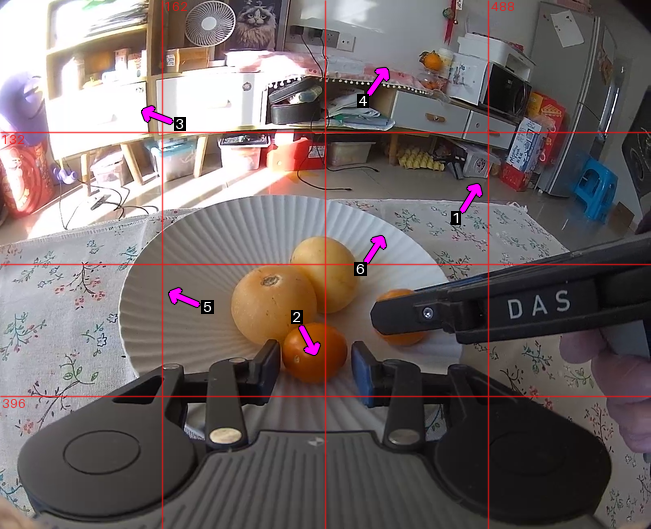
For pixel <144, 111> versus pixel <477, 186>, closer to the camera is pixel <144, 111>.
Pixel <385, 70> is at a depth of 1021 mm.
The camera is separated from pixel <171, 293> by 174 mm.
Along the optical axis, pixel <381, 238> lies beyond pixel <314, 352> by 95 mm.
